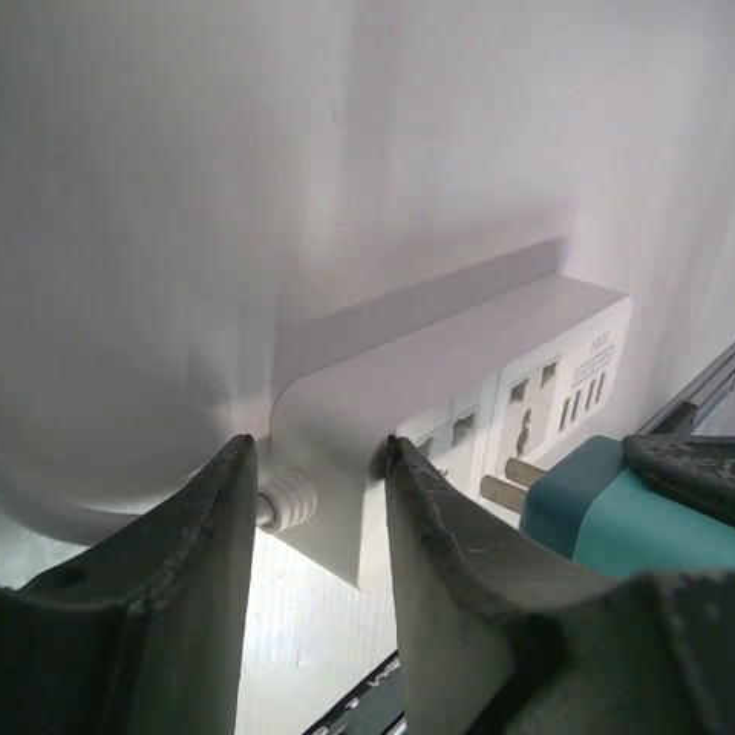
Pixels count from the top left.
To get my fingers lined up with the white power strip at (x=487, y=382), which way and how far do I move sideways (millimeters)? Digits only. Positive means right. -> 45
Report the depth value at the white power strip at (x=487, y=382). (in millimeters) Digits only. -> 176
